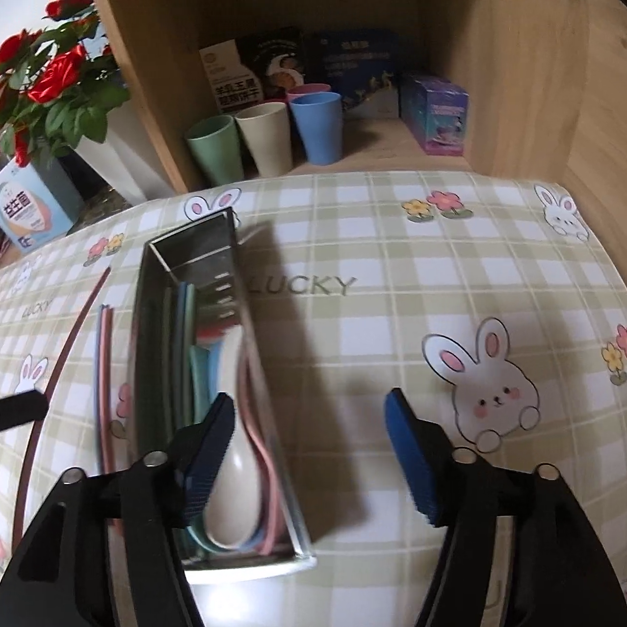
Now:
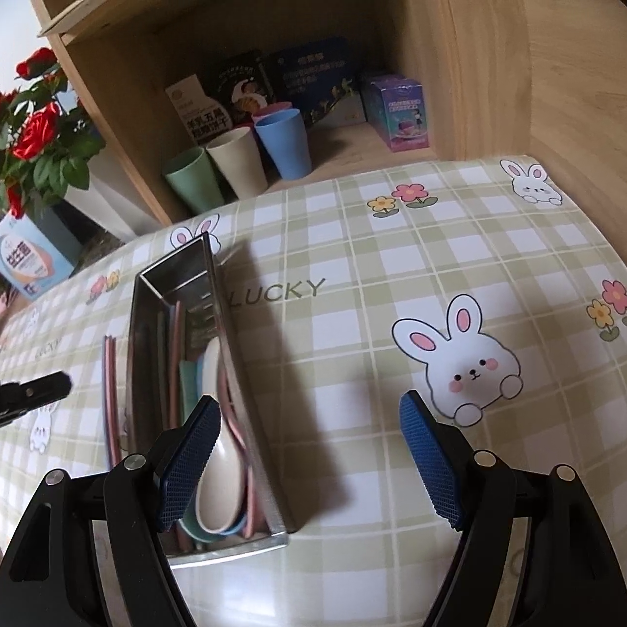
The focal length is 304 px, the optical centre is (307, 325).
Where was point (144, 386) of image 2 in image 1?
[148, 372]
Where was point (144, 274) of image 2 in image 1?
[154, 244]
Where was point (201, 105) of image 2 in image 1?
[234, 73]
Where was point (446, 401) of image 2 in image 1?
[469, 424]
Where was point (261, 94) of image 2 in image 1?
[299, 72]
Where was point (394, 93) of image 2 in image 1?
[440, 97]
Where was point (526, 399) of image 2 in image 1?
[541, 431]
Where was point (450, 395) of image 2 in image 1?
[473, 419]
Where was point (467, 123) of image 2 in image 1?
[510, 142]
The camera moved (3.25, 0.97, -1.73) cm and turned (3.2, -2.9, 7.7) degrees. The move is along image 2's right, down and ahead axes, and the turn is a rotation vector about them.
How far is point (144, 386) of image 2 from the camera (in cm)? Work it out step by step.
Same point in image 1: (148, 372)
Lens distortion: too large to triangulate
Estimated depth ≈ 21.8 cm
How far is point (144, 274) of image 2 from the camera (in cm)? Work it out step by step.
Same point in image 1: (154, 244)
Lens distortion: too large to triangulate
Estimated depth ≈ 29.7 cm
